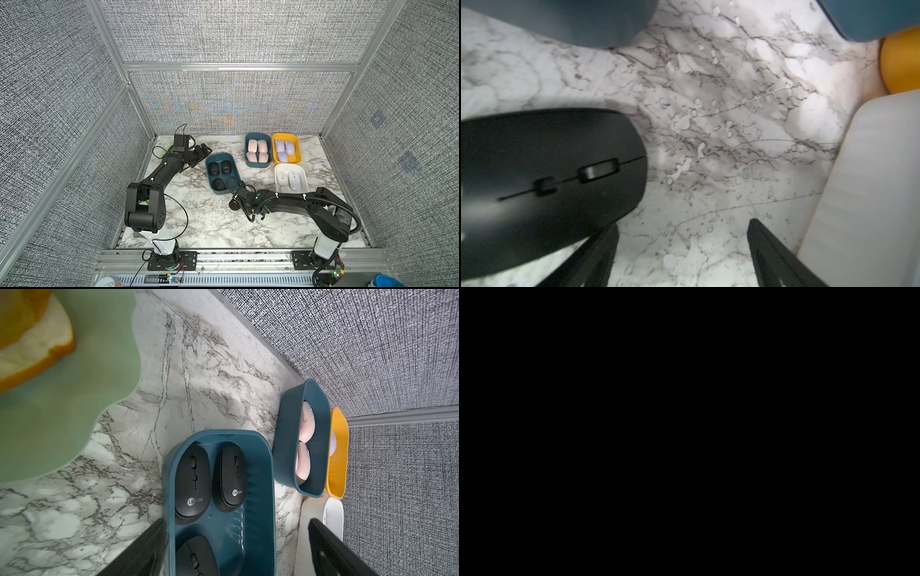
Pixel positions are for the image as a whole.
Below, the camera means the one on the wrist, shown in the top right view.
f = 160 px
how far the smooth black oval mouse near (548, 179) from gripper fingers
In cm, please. 7.4 cm.
